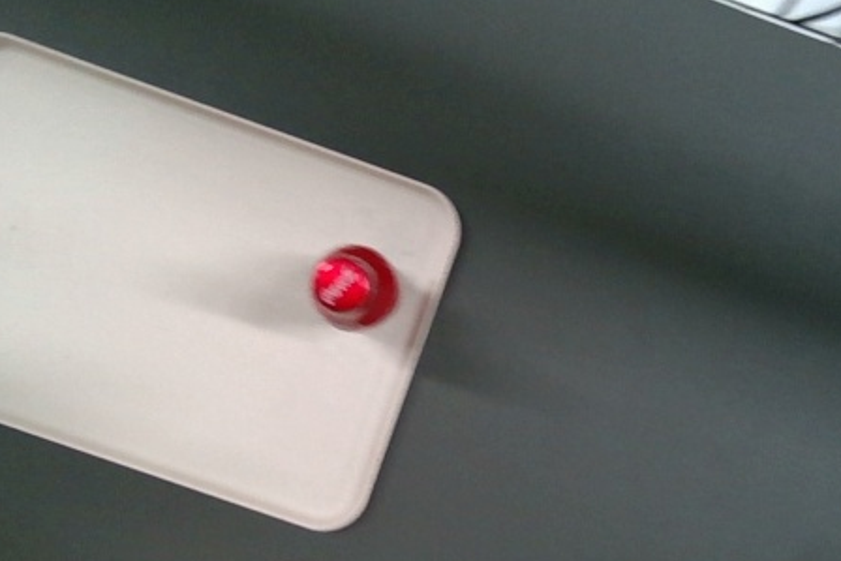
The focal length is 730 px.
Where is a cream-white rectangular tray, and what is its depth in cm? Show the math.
Pixel: (107, 248)
Opposite edges: (100, 455), (218, 110)
Span in the image = √((218 - 100)² + (455 - 110)²) = 365 px
True span ≈ 26.5 cm
Distance from the camera = focal length · true span / span in the image = 730 · 26.5 / 365 = 53.0 cm
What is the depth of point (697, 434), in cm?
54.8
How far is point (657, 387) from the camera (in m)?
0.544
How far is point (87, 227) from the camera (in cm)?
51.7
